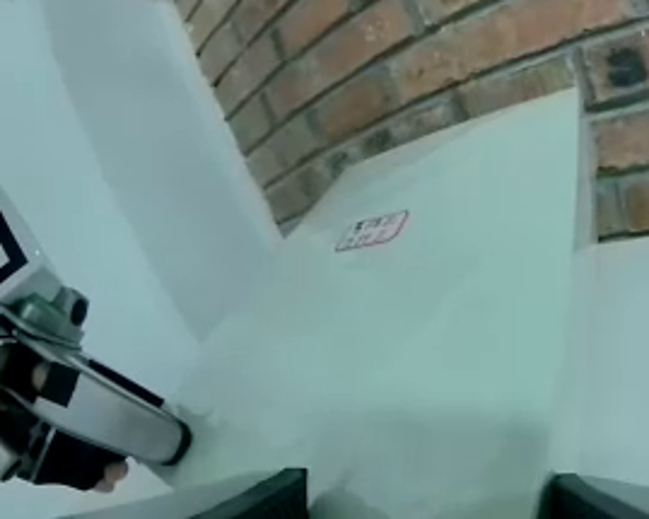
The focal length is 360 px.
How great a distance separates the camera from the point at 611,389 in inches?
6.67

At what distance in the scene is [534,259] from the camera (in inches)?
4.36

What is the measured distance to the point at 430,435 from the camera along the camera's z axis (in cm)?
9.7

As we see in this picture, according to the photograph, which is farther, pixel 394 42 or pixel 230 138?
pixel 230 138

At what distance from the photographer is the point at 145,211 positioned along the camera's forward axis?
505mm

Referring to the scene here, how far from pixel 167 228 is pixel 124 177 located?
90mm

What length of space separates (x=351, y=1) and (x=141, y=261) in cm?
40.2

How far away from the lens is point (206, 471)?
0.488ft

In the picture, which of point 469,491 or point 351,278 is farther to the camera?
point 351,278

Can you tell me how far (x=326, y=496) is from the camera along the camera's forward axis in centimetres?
10.7

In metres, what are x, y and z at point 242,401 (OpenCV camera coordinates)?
(-0.037, 0.060, 0.156)

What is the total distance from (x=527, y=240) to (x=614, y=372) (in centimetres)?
14.8

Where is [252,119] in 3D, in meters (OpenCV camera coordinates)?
(-0.108, -0.197, 0.524)

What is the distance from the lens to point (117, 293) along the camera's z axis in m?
0.476

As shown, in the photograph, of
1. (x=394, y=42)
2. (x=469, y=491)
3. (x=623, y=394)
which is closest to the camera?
(x=469, y=491)

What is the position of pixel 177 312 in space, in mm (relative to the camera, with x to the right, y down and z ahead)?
(-204, 70, 510)

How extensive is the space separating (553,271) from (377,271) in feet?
0.229

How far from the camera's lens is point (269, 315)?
182 mm

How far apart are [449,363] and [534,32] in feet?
0.943

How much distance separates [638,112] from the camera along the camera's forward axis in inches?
8.10

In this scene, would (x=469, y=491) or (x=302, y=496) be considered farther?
(x=302, y=496)

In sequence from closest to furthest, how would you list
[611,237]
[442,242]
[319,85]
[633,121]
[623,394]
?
[442,242]
[623,394]
[633,121]
[611,237]
[319,85]

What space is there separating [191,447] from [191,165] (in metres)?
0.454
